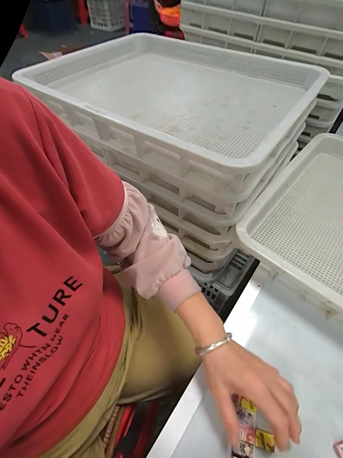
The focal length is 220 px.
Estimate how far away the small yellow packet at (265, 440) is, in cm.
28.6
